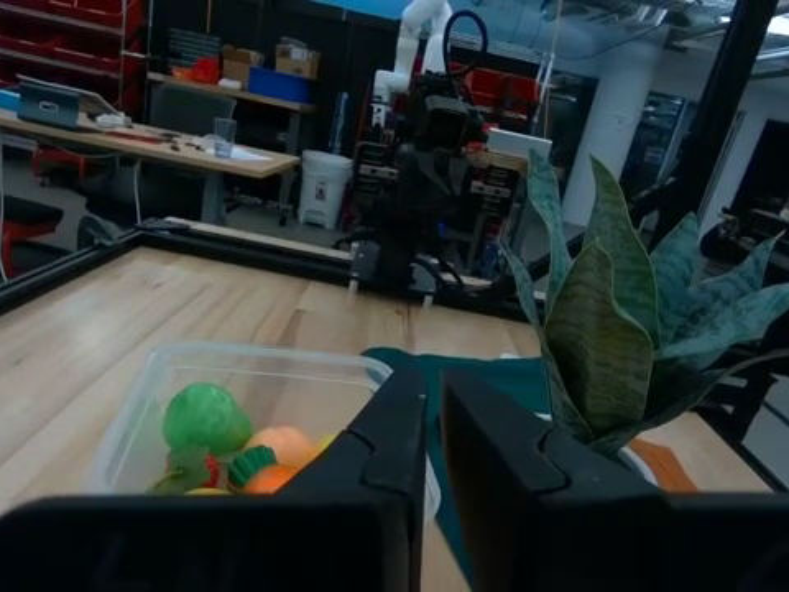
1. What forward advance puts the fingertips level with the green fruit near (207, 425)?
Approximately 7.6 inches.
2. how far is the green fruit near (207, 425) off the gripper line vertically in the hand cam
Down 5.3 inches.
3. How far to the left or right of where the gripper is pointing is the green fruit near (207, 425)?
Left 4.9 inches.
